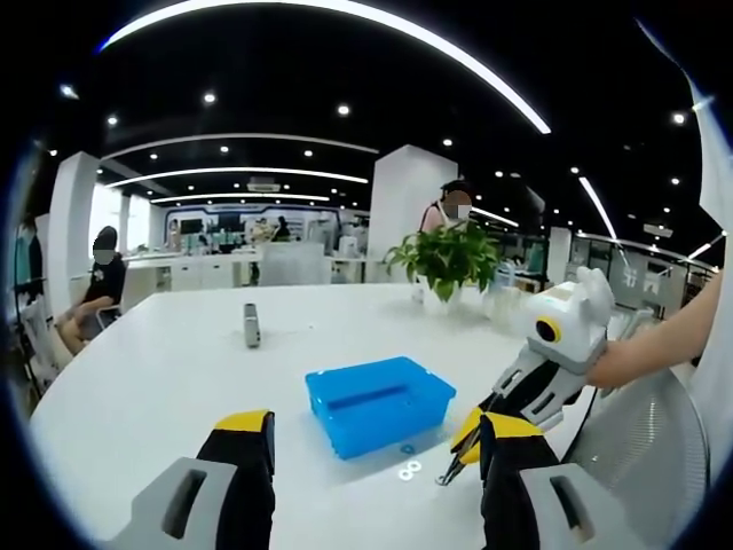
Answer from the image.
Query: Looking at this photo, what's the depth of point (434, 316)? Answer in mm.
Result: It's roughly 796 mm from the lens.
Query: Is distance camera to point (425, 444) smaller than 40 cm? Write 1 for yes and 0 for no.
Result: 1
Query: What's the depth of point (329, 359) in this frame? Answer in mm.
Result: I'd say 460 mm.
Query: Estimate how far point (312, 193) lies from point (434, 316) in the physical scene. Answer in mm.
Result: Around 4982 mm.
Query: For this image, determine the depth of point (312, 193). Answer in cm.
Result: The depth is 483.8 cm.
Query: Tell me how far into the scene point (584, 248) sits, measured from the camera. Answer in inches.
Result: Somewhere near 144.6 in.
